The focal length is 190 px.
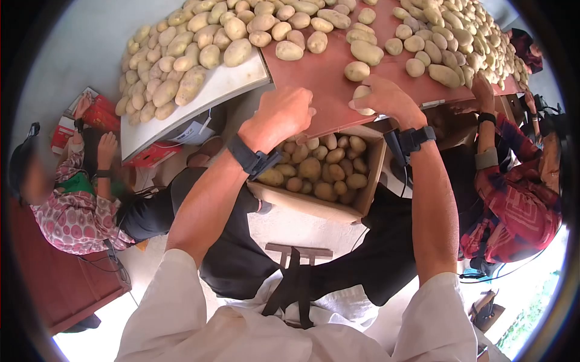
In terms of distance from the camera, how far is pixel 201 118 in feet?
2.020

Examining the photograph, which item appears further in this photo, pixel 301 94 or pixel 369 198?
pixel 369 198

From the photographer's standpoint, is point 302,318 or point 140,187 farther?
point 140,187

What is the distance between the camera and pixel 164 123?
422mm

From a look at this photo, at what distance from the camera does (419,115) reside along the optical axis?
0.224 m

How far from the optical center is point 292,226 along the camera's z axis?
0.815m

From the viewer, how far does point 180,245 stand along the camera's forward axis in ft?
0.787

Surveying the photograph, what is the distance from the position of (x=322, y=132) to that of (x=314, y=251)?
0.584m

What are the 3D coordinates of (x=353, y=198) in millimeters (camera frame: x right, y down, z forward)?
(247, 59, 698)

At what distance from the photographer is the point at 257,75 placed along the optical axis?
40.8 centimetres

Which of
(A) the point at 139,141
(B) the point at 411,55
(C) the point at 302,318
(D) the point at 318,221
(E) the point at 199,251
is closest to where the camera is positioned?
(E) the point at 199,251

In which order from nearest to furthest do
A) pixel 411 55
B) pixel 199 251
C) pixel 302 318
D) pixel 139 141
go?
pixel 199 251 → pixel 302 318 → pixel 411 55 → pixel 139 141

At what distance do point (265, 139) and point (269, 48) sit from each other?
0.334m

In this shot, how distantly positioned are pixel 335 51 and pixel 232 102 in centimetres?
54.4

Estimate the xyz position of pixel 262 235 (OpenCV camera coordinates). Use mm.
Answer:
(-129, 242, 834)

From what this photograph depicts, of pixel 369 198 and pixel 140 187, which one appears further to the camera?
pixel 140 187

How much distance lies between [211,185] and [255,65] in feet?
1.154

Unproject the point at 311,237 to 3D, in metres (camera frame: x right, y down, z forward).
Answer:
(0.095, 0.245, 0.810)

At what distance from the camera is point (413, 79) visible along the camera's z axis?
1.211ft

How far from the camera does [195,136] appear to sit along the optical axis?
2.119 ft

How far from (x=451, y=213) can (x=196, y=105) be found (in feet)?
1.951

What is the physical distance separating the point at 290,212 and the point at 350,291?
492mm

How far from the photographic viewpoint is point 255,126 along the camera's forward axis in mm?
242
